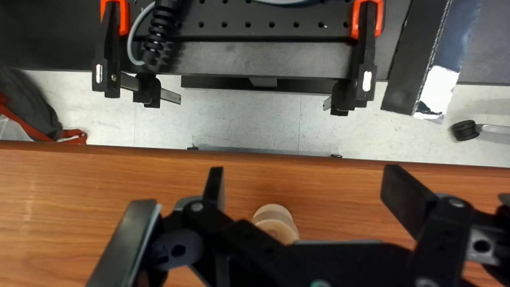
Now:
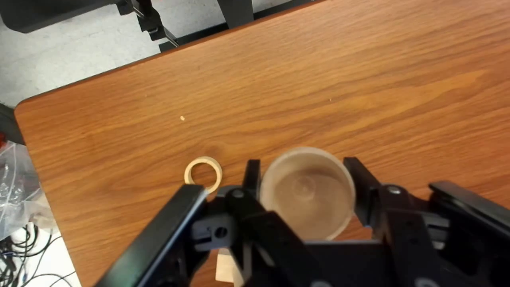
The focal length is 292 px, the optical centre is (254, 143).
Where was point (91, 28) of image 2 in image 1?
hidden
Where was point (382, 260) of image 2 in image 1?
on the gripper
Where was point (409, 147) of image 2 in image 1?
out of view
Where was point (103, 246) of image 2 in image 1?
out of view
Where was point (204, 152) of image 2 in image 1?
hidden
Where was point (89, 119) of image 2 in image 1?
[34, 187]
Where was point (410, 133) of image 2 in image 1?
out of view
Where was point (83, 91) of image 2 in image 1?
[39, 158]
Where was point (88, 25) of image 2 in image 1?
hidden
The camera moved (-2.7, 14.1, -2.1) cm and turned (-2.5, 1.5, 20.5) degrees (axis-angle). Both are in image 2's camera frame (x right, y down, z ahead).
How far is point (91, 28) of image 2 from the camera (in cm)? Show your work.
Same point in image 1: hidden, so can't triangulate
Estimated depth ≈ 101.4 cm
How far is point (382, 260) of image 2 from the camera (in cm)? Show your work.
Same point in image 1: it moves with the camera, so can't triangulate
Estimated depth ≈ 8.5 cm
